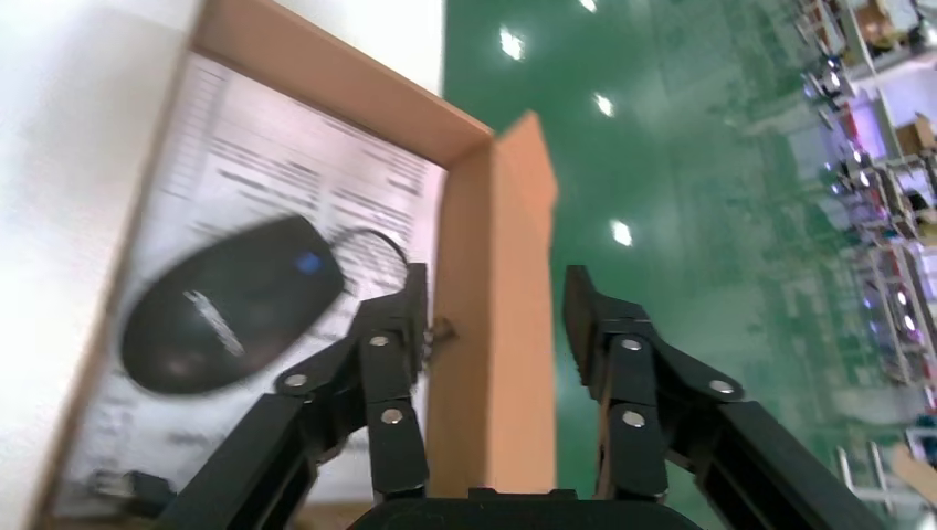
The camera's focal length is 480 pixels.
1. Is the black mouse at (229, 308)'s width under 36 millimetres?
nope
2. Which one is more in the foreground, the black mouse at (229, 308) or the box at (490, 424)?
the black mouse
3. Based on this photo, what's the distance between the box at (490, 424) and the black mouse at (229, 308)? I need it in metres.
0.140 metres
